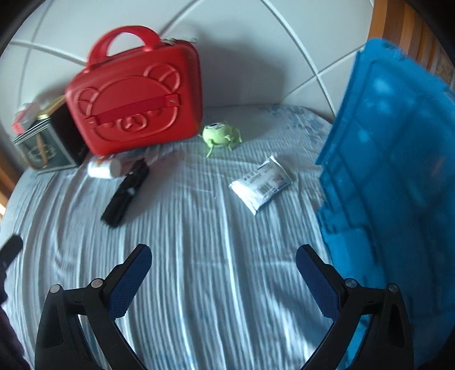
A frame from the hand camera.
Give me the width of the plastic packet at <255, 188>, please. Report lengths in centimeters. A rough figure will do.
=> 6 centimeters
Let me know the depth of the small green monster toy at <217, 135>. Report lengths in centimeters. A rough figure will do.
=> 36 centimeters
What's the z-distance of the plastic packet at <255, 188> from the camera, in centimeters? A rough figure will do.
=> 32 centimeters
